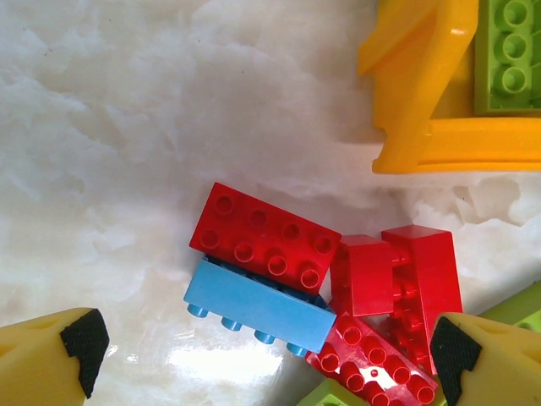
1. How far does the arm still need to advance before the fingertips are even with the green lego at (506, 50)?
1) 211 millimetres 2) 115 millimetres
2
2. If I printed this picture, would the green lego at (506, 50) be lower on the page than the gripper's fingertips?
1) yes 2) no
2
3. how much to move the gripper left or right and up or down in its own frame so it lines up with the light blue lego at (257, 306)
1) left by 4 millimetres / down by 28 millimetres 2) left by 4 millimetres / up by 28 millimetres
1
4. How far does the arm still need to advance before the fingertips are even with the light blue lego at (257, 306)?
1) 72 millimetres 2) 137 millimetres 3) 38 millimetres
3
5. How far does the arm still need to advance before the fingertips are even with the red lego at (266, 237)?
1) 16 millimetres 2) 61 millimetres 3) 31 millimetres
2
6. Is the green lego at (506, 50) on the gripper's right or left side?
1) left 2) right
2
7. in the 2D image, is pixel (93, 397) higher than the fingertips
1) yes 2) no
2
